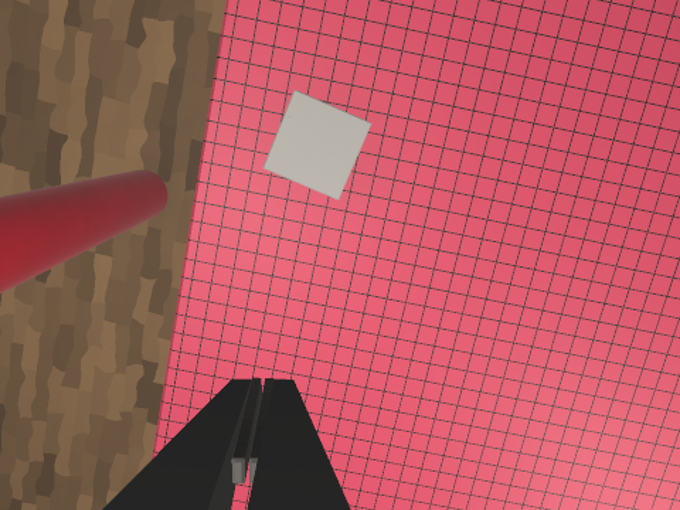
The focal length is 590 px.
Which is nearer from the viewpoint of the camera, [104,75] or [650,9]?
[650,9]

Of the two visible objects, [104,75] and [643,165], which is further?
[104,75]

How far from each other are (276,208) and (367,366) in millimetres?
123

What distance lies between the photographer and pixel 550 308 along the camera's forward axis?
399mm

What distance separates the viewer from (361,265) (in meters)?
0.389

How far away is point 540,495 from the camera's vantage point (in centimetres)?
42.7

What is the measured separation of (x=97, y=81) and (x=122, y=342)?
1.579ft

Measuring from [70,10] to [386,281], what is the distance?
89.3cm

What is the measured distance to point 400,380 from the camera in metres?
0.406

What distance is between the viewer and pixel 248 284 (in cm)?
38.9

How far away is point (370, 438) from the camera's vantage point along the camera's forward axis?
1.357 ft

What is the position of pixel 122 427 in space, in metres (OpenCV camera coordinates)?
(-0.430, 0.340, 1.150)

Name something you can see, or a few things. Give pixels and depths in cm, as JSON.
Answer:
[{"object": "block", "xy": [316, 145], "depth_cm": 32.7}]

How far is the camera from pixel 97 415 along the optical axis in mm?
1143

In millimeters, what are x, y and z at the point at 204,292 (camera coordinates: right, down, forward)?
(-90, 25, 389)

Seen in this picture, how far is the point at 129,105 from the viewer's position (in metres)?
1.029

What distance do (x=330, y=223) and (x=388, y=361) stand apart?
0.338ft
